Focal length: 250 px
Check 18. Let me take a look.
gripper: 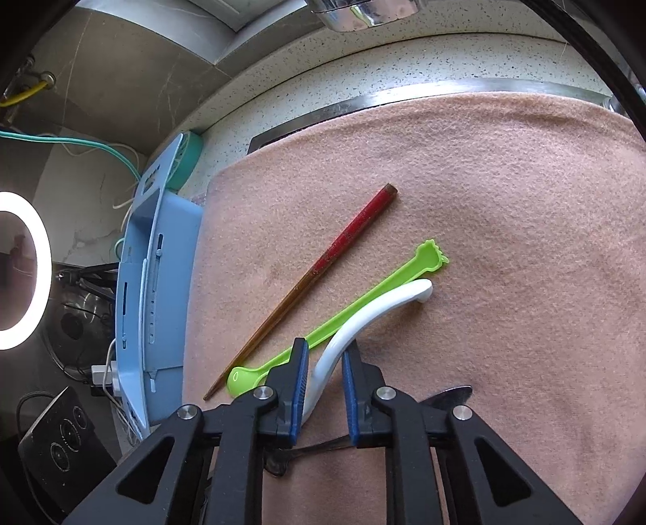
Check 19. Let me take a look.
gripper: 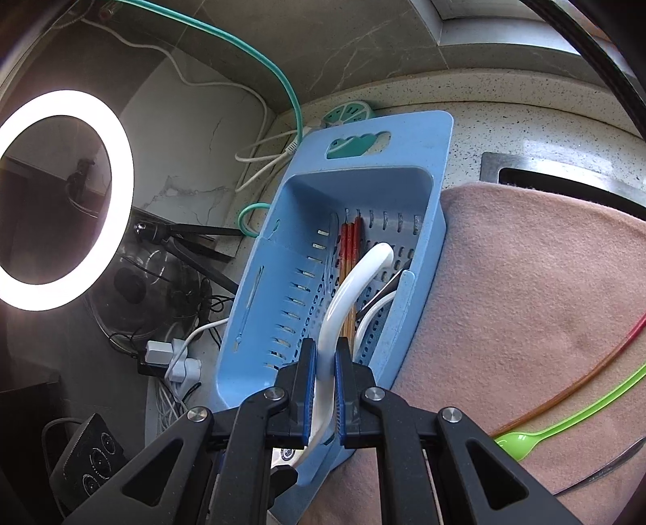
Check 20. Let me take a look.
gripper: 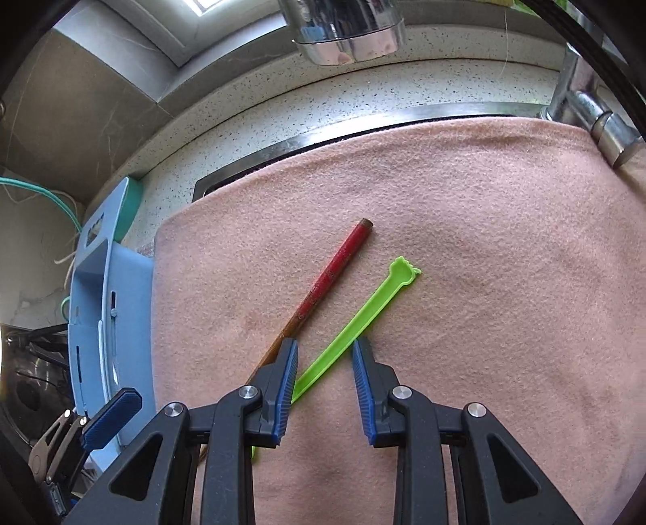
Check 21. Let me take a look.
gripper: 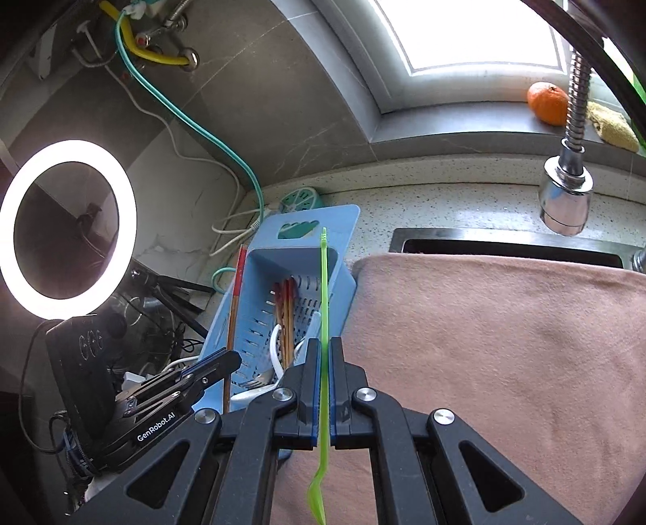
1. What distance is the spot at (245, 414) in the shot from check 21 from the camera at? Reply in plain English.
Approximately 6.7 centimetres.
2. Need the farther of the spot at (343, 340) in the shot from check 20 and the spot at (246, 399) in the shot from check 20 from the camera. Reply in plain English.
the spot at (343, 340) in the shot from check 20
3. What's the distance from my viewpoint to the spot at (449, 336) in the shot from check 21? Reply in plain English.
About 21.0 centimetres.
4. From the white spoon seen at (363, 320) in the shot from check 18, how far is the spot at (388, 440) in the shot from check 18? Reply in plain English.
~5.2 centimetres
